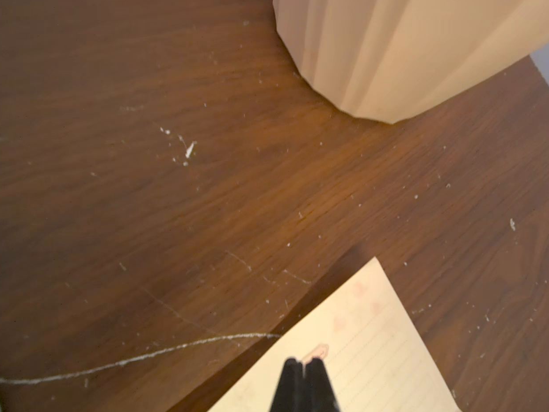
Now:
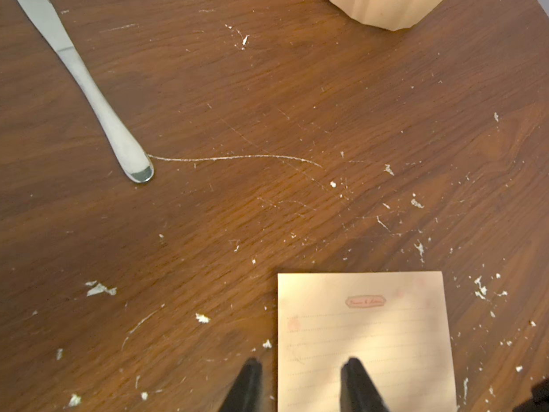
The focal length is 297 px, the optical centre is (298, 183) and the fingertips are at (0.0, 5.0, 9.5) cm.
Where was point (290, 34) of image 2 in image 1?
[257, 136]
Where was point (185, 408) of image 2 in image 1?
out of view
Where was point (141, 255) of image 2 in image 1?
out of view
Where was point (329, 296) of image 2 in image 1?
out of view
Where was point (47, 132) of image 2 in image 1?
out of view
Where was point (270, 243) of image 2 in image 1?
out of view
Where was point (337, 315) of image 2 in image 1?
out of view
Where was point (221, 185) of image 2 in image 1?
out of view
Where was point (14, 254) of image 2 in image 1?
out of view
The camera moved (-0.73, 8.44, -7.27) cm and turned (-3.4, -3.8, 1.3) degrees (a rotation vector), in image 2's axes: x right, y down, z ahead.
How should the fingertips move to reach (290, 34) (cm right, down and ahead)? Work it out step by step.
In image 1: (257, 136)
Lens distortion: small, but non-square pixels can throw off triangulation
Estimated depth ≈ 26.6 cm
Right of the camera ≈ -0.7 cm
Down from the camera ≈ -12.5 cm
Offset = (right, down, depth) − fingertips = (-0.7, -12.5, 26.6) − (0.0, 5.0, 9.5) = (-0.7, -17.5, 17.1) cm
Would closing now pinch that exact spot? no
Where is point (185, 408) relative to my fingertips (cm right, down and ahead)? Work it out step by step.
In image 1: out of view, so can't triangulate
Estimated depth ≈ 16.9 cm
Right of the camera ≈ -6.4 cm
Down from the camera ≈ 12.0 cm
Offset = (right, down, depth) − fingertips = (-6.4, 12.0, 16.9) − (0.0, 5.0, 9.5) = (-6.4, 7.0, 7.4) cm
Would closing now pinch that exact spot? no
